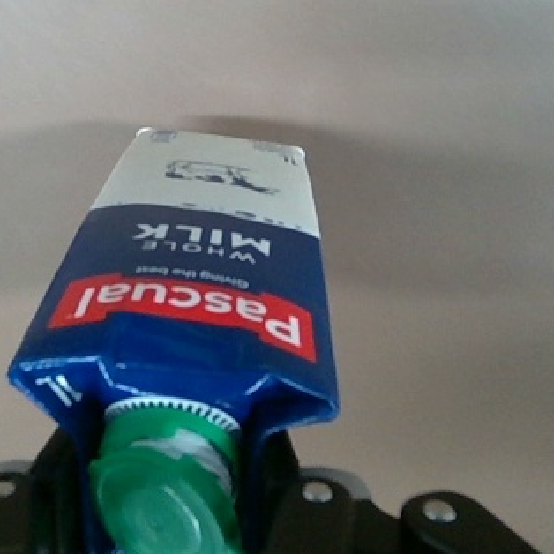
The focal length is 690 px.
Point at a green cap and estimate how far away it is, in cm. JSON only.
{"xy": [168, 512], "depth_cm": 12.1}
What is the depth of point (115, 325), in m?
0.14
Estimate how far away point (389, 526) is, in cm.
11.5
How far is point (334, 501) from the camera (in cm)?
11.4
